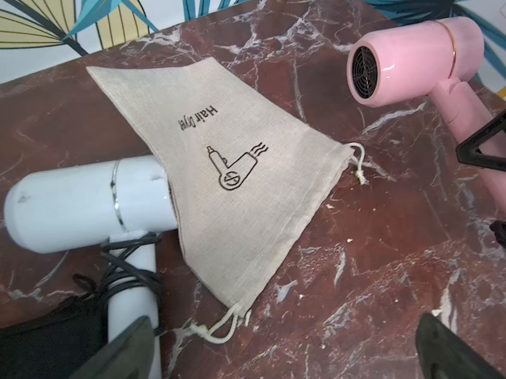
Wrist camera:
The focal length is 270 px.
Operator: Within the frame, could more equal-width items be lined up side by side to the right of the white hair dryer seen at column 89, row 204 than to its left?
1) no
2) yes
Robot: 2
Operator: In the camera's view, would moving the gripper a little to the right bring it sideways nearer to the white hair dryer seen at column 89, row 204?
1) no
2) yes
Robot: 1
